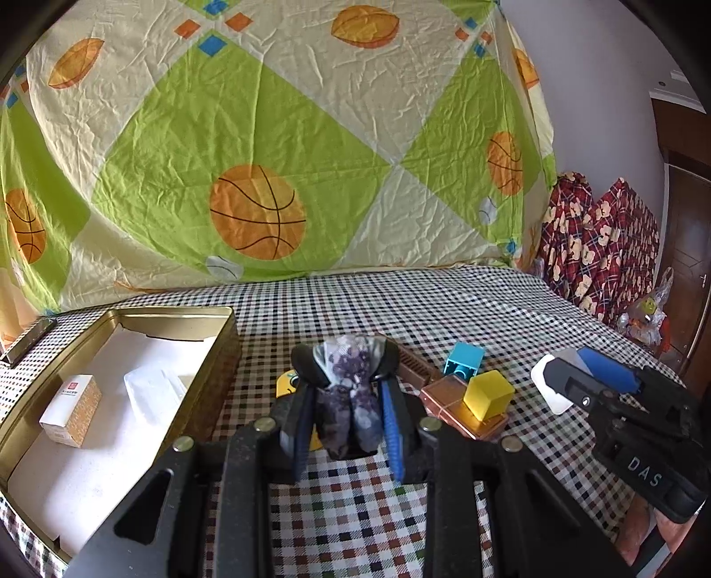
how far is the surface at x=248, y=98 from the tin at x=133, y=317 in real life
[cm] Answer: About 35.2 cm
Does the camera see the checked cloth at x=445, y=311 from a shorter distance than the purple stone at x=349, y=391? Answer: No
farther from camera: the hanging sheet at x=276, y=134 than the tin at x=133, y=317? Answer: Yes
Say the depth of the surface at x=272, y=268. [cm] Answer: About 44.9 cm
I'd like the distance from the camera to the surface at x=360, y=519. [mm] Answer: About 127 mm
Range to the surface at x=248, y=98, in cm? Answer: About 30.6 cm
